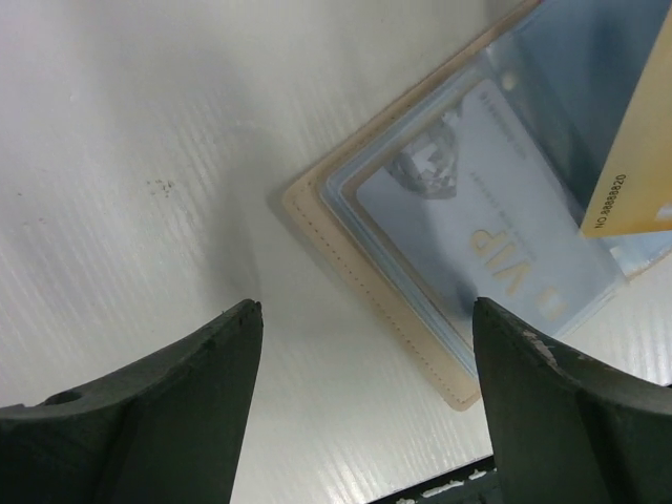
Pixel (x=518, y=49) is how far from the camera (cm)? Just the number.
13.3
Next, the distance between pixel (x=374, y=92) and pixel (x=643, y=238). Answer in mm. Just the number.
104
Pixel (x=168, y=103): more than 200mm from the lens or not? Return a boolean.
False
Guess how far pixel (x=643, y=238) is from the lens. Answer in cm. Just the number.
14.8
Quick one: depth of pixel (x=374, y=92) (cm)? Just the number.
14.0
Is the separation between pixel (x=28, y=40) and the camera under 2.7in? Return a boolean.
False
